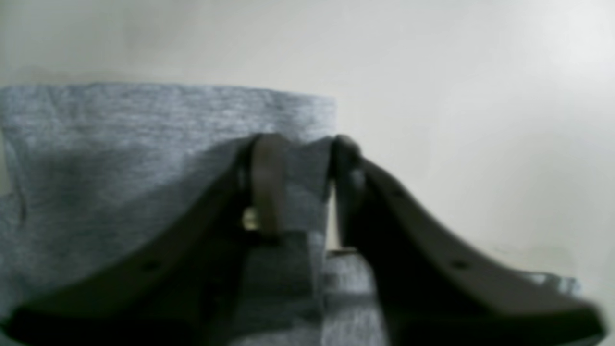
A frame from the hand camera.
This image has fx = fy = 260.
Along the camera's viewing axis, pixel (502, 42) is 121 mm out.
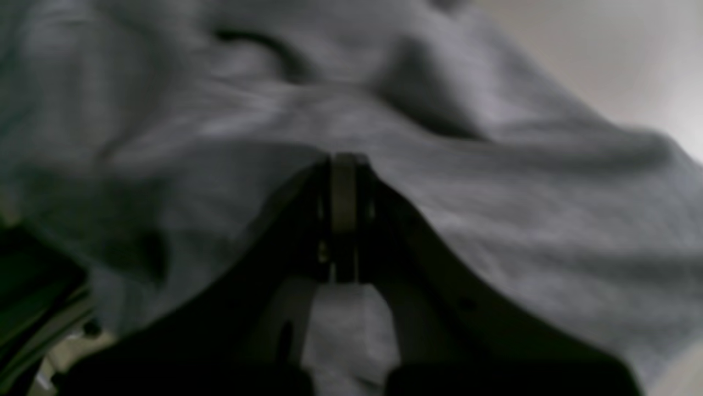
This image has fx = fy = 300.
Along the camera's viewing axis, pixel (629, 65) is 133 mm out.
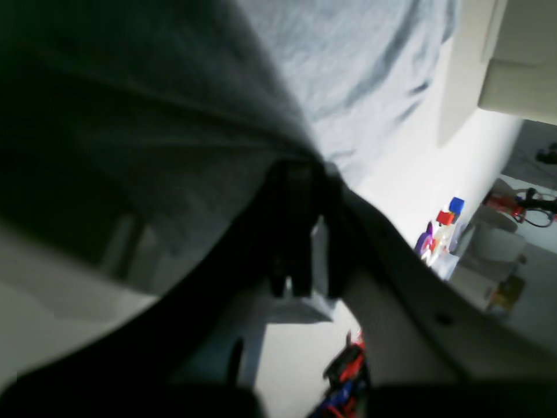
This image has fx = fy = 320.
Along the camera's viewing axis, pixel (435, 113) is 483 mm out.
